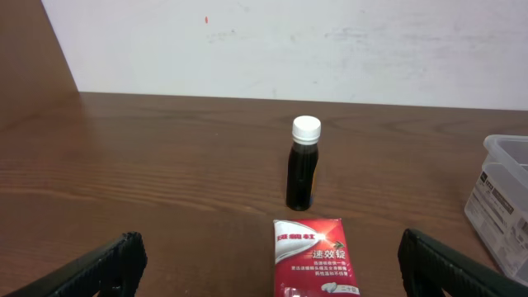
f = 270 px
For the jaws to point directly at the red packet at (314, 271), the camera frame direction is down.
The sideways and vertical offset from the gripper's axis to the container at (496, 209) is 0.23 m to the right and 0.10 m down.
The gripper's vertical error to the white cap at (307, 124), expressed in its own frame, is 0.03 m down.
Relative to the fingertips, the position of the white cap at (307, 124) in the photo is higher.
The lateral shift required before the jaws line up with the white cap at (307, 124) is 0.04 m to the right.
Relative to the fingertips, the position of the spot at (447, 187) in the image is higher.
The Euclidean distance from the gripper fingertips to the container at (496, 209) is 0.29 m.
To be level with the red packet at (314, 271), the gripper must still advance 0.08 m.
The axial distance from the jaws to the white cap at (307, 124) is 0.19 m.
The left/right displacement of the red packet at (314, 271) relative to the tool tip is 0.04 m to the right.
